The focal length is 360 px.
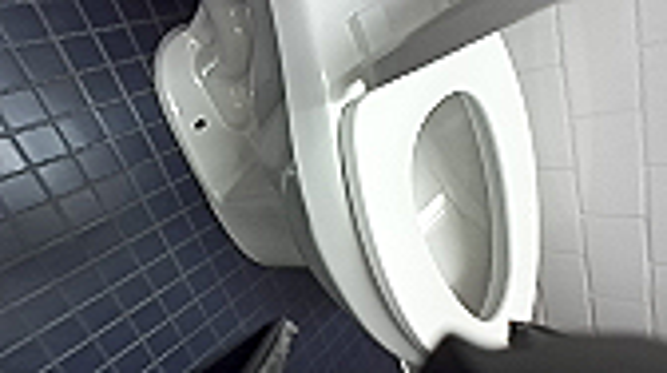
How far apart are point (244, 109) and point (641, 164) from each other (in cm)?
60.3

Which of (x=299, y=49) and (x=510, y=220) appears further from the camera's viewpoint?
(x=510, y=220)

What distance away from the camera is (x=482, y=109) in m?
0.417

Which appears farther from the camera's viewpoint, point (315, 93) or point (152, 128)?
point (152, 128)

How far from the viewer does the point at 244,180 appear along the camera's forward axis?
0.629 m

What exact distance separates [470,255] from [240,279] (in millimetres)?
425

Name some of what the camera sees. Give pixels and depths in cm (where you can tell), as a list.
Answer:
- open bowl (458, 200): 48.7 cm
- ring seat (383, 208)

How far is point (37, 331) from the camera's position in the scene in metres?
0.499

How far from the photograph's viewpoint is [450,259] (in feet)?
1.618

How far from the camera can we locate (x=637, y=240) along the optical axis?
20.05 inches

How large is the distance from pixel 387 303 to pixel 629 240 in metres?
0.419

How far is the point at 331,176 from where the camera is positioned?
30.3 centimetres

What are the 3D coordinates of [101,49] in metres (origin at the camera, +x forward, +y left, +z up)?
(0.540, 0.348, 0.224)

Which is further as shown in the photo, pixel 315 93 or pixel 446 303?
pixel 446 303

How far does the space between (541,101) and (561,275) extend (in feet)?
0.966

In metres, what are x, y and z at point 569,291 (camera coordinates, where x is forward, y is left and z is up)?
(0.600, -0.408, -0.163)

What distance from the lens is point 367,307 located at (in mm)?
359

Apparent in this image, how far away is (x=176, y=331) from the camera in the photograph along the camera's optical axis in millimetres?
613
